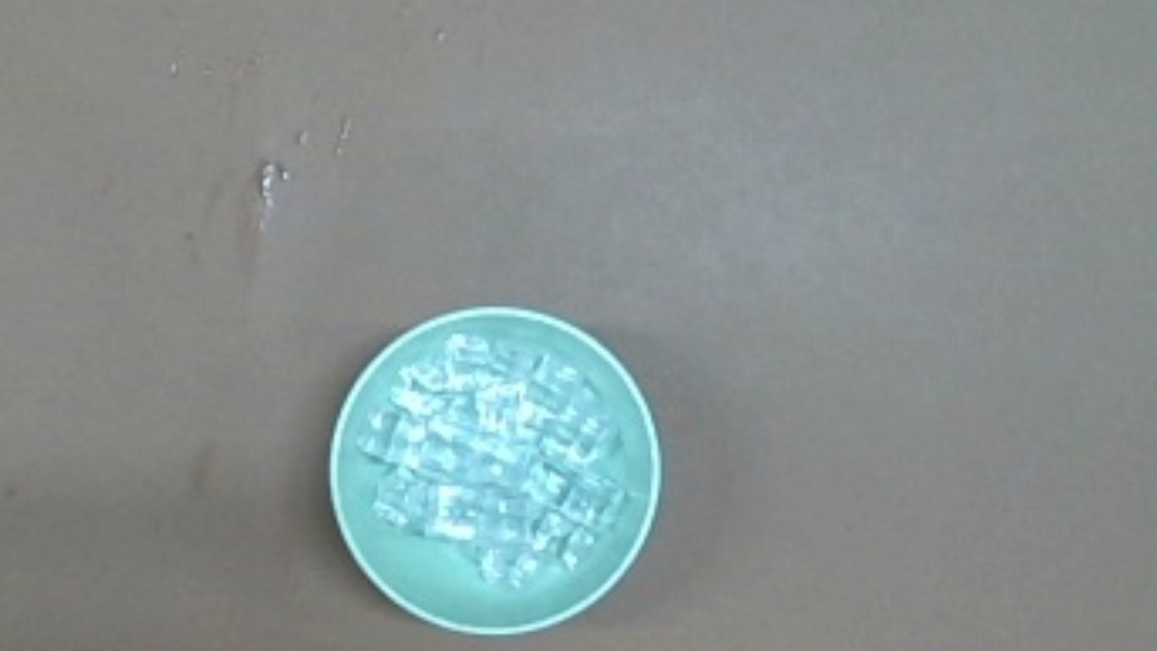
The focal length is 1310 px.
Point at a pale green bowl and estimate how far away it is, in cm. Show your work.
Position in the image: (423, 575)
Endpoints: (332, 472), (659, 472)
Apparent span = 659 - 332 = 327 px
Physical span ≈ 13.7 cm
Distance from the camera = focal length · physical span / apparent span = 1310 · 13.7 / 327 = 54.9 cm
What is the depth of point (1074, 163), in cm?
56.0
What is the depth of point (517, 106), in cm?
56.5
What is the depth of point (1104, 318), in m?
0.57
